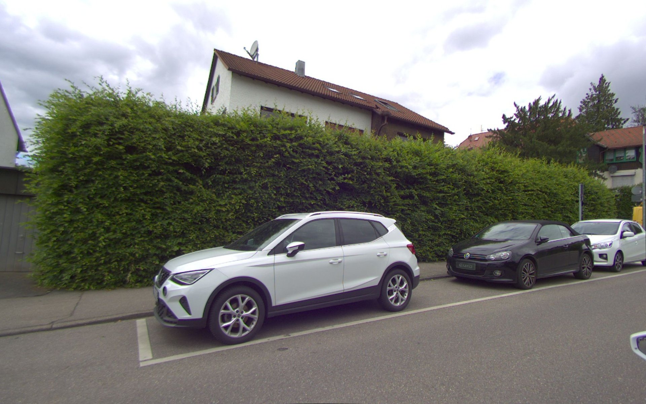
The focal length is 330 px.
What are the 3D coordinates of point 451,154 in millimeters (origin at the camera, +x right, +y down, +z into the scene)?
(4741, -1828, 12518)

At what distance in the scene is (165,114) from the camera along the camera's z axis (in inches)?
315

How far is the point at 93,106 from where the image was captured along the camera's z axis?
714 centimetres

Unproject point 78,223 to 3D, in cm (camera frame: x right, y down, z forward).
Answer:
(-501, 38, 673)

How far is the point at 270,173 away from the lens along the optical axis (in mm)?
8552

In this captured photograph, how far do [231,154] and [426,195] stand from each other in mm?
6347

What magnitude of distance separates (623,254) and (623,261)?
1.52m

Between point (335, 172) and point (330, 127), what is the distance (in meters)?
1.44

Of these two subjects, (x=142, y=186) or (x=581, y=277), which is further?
(x=581, y=277)

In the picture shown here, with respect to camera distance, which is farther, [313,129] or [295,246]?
[313,129]

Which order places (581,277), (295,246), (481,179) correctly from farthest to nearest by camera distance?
(481,179), (581,277), (295,246)

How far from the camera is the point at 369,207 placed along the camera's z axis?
9967 millimetres

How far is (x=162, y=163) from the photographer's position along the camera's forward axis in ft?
24.3

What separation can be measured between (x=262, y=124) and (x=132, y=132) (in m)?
3.02

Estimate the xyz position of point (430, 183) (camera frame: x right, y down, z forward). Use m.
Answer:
(3.54, -0.66, 11.13)

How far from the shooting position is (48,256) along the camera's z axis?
6.77 m

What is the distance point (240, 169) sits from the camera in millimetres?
7806

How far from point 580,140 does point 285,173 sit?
35482 millimetres

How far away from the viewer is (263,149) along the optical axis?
329 inches

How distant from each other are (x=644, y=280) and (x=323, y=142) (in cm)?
823

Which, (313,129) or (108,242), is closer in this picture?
(108,242)

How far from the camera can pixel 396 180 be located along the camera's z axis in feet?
34.7

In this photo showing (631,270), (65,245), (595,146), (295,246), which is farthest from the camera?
(595,146)
